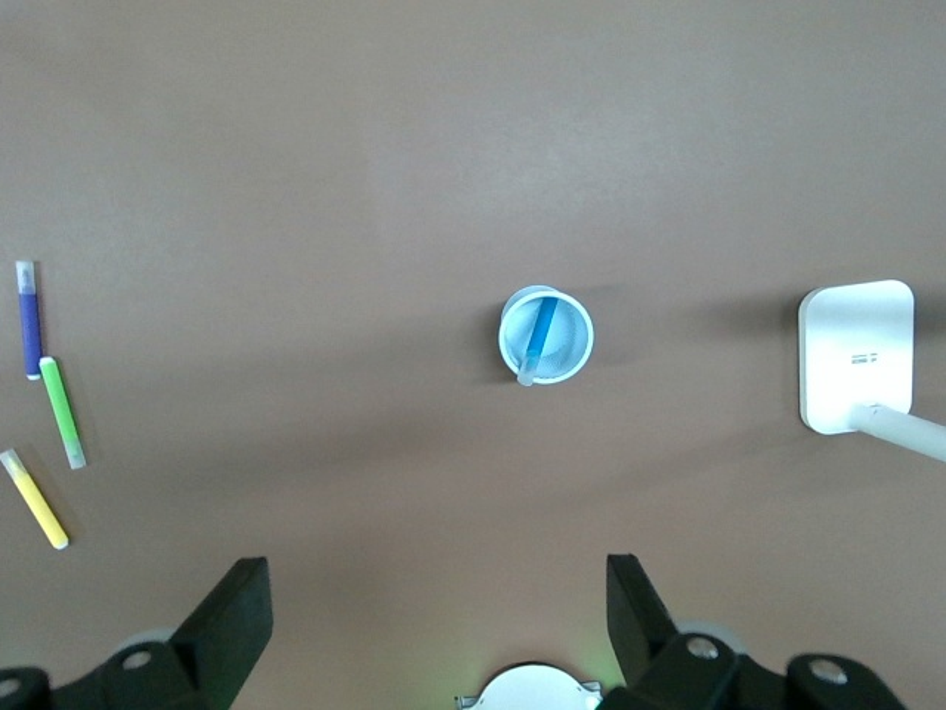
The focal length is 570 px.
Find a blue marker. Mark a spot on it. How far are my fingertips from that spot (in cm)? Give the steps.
Where the fingertips would meet: pixel (438, 565), depth ≈ 16.4 cm
Blue marker: pixel (24, 266), depth ≈ 62.0 cm
Forward = object depth − fingertip depth = 62.0 − 16.4 = 45.6 cm
Right of the fingertips ≈ -48.4 cm
Down from the fingertips ≈ -15.9 cm
Total distance = √(forward² + right² + down²) = √(45.6² + (-48.4)² + (-15.9)²) = 68.4 cm
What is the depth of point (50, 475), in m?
0.673
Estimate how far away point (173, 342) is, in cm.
64.3
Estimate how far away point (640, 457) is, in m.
0.675
